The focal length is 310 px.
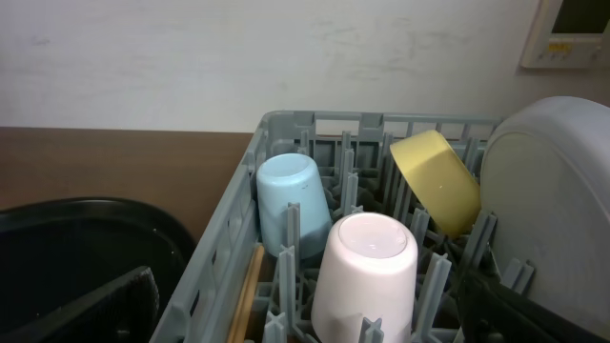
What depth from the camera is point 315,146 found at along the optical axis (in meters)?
0.450

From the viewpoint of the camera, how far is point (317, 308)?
213 millimetres

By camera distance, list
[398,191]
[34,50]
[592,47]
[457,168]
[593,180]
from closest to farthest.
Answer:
[593,180] → [457,168] → [398,191] → [592,47] → [34,50]

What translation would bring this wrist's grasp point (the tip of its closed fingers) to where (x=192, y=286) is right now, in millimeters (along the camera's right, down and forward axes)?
(-64, 32, 85)

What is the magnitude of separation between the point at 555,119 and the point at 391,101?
1.321ft

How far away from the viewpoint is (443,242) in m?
0.285

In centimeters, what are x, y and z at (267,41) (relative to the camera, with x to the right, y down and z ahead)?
(-6.2, -22.8, 54.2)

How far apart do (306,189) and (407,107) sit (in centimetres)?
39.3

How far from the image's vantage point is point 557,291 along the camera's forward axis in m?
0.186

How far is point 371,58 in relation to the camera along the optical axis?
0.546m

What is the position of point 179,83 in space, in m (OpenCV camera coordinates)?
(-0.236, -0.168, 0.592)

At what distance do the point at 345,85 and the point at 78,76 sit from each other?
1.699 ft

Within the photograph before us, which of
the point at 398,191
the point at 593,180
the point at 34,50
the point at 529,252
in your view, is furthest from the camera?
the point at 34,50

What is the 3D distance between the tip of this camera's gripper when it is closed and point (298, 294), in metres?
0.194

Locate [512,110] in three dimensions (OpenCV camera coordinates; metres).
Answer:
(0.395, -0.113, 0.577)

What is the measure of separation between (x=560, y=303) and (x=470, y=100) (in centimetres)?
46.8

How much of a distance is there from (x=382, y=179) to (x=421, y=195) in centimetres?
14.4

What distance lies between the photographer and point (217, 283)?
21.9 centimetres

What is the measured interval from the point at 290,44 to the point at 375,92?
0.178 m

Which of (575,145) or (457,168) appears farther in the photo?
(457,168)

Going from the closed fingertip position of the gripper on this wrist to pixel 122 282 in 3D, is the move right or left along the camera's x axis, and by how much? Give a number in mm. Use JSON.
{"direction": "left", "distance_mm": 47}

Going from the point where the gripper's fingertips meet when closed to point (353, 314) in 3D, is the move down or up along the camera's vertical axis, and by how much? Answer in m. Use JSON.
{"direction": "down", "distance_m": 0.054}

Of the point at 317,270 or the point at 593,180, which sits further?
the point at 317,270

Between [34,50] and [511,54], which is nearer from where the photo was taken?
[511,54]

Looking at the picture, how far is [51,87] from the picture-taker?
613 mm

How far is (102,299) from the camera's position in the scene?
72mm

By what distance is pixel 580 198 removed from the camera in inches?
6.46
